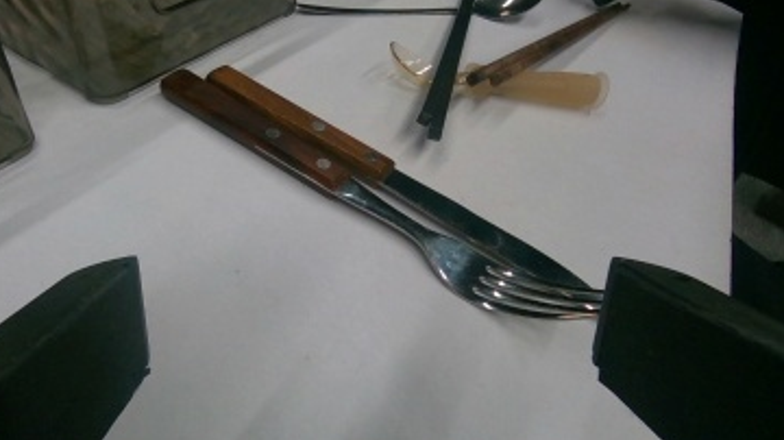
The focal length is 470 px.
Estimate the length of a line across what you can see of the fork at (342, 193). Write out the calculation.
Physical size ≈ 19.4 cm
Edges: (165, 97), (569, 317)
Size in pixels = sqrt((569 - 165)^2 + (317 - 97)^2) = 460 px
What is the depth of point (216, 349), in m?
0.148
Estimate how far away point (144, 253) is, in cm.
16.6
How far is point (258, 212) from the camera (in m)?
0.185
